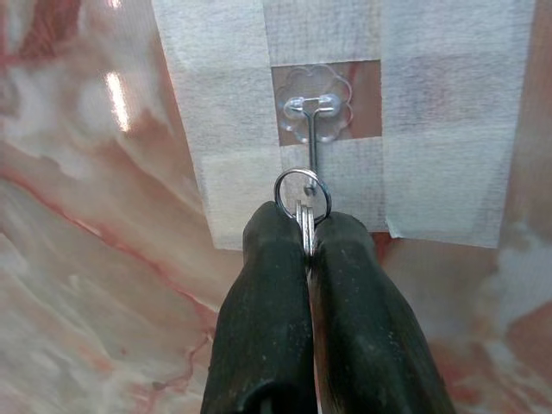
Point column 22, row 277 vs point column 31, row 370: is the first one nearer the camera? Yes or no? -> Yes.
